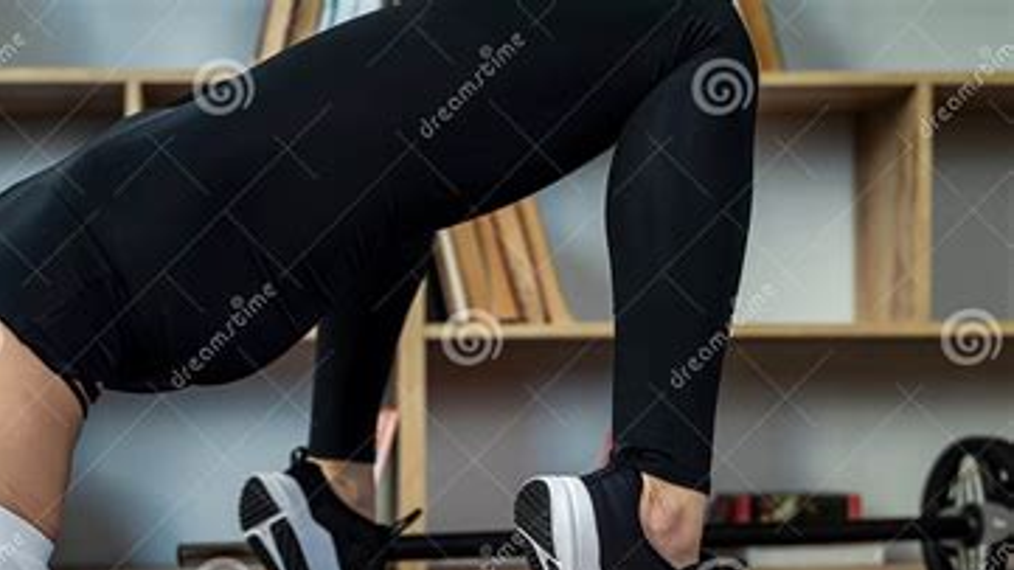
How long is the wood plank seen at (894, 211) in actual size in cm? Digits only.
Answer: 34
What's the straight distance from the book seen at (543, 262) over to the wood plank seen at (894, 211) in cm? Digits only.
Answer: 56
